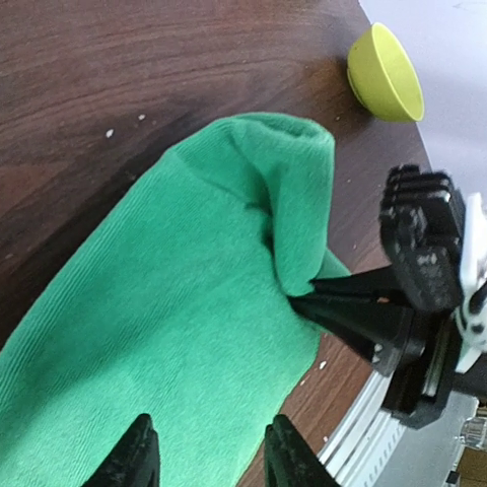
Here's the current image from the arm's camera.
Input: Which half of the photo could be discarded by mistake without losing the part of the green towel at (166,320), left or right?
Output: right
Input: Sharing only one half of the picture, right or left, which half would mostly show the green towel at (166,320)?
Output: left
